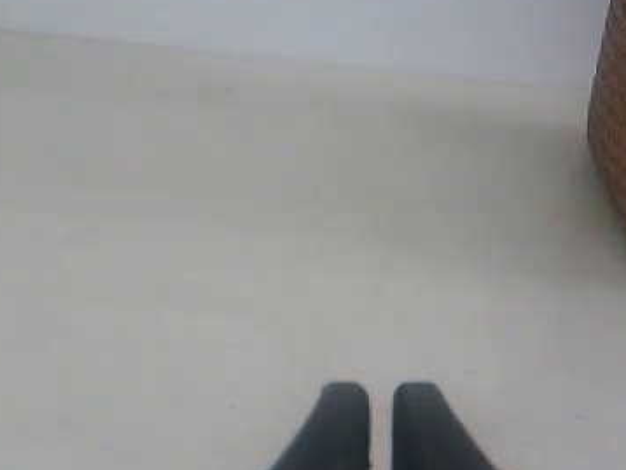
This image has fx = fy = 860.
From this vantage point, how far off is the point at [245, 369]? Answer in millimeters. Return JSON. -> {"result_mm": 386}
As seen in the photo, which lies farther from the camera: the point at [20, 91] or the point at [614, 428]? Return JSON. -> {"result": "point at [20, 91]"}
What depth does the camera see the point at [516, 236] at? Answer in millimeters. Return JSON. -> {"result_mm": 477}
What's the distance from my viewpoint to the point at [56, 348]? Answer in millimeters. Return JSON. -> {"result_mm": 396}
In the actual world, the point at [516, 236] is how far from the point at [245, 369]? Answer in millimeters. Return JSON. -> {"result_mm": 181}
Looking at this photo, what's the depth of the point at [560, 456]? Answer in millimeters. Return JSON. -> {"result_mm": 341}
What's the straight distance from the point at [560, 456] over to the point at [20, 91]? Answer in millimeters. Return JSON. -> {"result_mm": 443}
